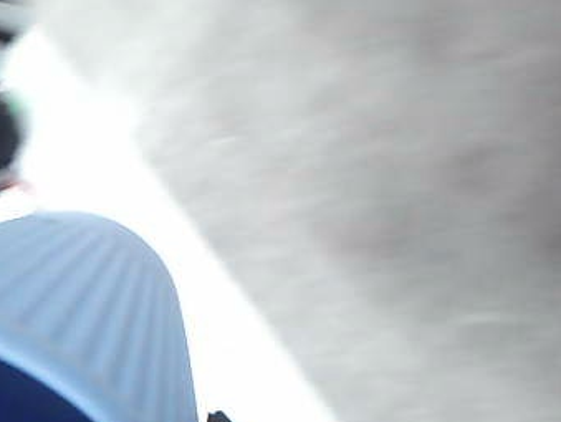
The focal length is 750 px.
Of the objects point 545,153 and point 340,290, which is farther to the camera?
point 340,290

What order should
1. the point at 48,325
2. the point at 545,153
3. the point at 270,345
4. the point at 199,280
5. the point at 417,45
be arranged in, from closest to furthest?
the point at 48,325
the point at 545,153
the point at 417,45
the point at 270,345
the point at 199,280

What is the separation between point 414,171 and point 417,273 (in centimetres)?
3.4

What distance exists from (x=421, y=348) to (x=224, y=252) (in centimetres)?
9.9

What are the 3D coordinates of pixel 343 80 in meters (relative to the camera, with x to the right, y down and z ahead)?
(0.022, -0.047, 0.278)

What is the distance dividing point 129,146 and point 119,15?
7.1 centimetres

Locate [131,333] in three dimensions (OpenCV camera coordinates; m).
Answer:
(-0.020, 0.016, 0.096)

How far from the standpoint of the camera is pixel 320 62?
286mm

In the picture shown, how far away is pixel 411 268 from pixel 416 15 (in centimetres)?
8.4

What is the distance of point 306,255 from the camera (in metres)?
0.278

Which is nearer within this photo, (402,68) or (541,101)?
(541,101)

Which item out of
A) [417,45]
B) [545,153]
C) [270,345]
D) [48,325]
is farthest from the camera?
[270,345]

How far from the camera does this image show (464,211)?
0.238 m

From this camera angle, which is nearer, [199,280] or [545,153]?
[545,153]

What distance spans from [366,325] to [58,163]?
0.225 m

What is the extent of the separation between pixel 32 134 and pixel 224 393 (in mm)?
217

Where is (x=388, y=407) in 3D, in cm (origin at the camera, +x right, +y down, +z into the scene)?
(3.5, 6.5, 24.7)

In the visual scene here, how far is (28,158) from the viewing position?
1.418 ft

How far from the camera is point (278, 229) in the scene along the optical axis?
290 mm

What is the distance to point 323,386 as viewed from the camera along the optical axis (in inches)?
10.46

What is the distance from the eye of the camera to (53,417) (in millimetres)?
155

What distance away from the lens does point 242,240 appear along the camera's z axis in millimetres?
303

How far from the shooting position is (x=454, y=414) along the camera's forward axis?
9.11 inches
